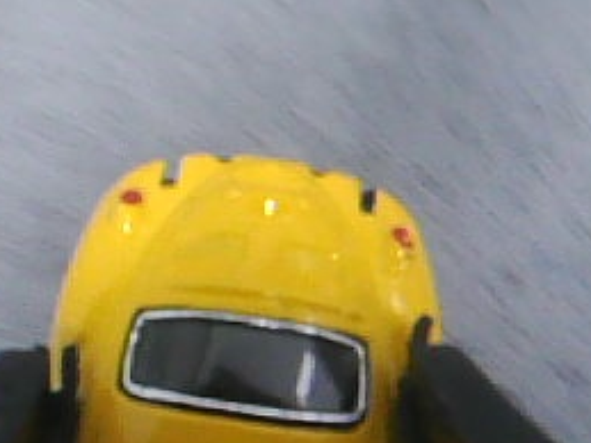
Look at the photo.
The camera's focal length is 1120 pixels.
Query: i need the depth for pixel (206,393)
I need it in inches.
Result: 4.4in
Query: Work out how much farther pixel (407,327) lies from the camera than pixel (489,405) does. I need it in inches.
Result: 0.8in
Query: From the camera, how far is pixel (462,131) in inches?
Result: 11.0in
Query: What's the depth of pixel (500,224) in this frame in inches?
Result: 10.8in
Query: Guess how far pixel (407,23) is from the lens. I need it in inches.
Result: 11.3in
